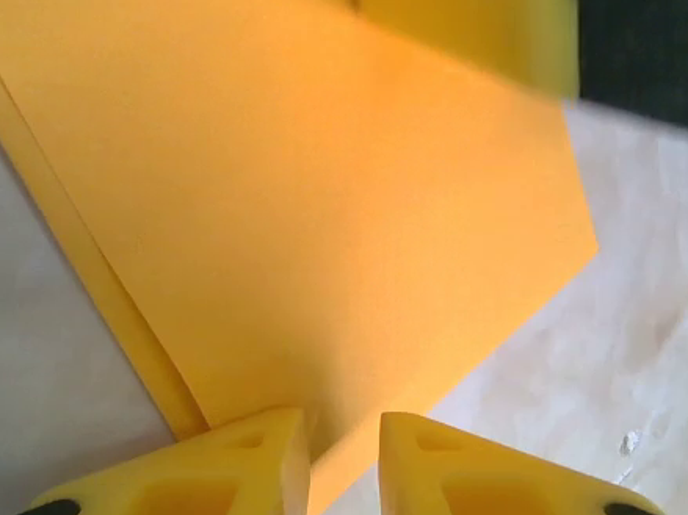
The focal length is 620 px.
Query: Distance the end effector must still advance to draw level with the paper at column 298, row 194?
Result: about 0.5 in
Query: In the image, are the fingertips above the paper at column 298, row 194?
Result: no
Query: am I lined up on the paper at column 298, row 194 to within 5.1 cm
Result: yes
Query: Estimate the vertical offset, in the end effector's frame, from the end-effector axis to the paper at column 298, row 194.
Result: 1.4 in up
